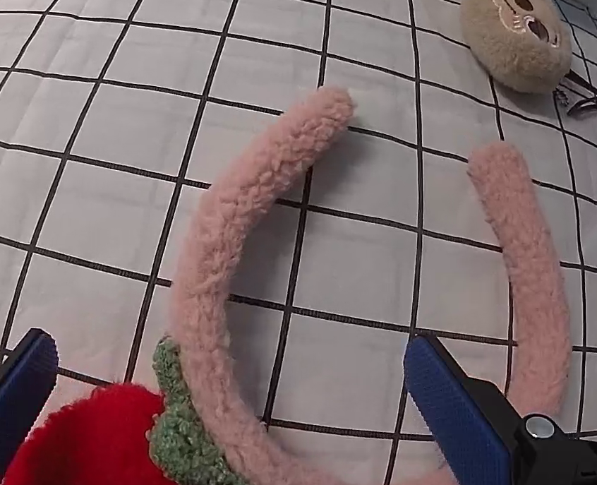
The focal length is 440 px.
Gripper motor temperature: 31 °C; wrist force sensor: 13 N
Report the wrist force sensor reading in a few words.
13 N
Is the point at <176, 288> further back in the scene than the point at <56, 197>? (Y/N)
N
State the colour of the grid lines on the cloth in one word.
Black
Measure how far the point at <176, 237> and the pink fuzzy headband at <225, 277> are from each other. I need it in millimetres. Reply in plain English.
The 3D distance between the point at <176, 237> and the pink fuzzy headband at <225, 277> comes to 36 mm.
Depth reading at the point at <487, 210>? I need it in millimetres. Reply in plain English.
From where the picture was taken, the point at <487, 210> is about 175 mm away.
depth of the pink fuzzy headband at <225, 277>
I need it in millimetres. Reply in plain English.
Relative to the camera, the pink fuzzy headband at <225, 277> sits at a depth of 122 mm.
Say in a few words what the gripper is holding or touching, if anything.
Nothing visible in its grip
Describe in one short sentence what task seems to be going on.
The gripper seems to be approaching a fuzzy headband, perhaps to pick it up.
